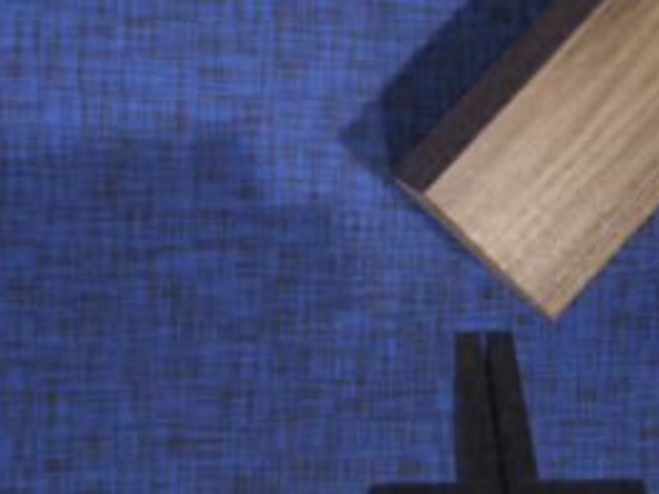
Is the spot at [537, 387] more remote from the camera than the spot at [600, 108]? (yes/no)
=> yes
what depth is the spot at [260, 51] at
In millimetres, please. Just the number.
=> 207
Give me the depth of the spot at [193, 455]. In millimetres, please. Just the number.
=> 226
What's the length of the vector from the spot at [108, 125] to the spot at [23, 270]? In millimetres, please. Just the number.
=> 43
What's the length of the vector from the spot at [283, 185] to the spot at [537, 387]? In millimetres, please. Just the number.
=> 93
Determine the distance from the spot at [600, 108] to the spot at [193, 455]. In millimetres, please. Just the number.
=> 140
How far into the scene is the spot at [283, 185], counting from the camera? In millimetres, please. Just the number.
=> 214
If I'm looking through this camera, how far away is the spot at [108, 125]? In millimetres, please. Just the number.
=> 209
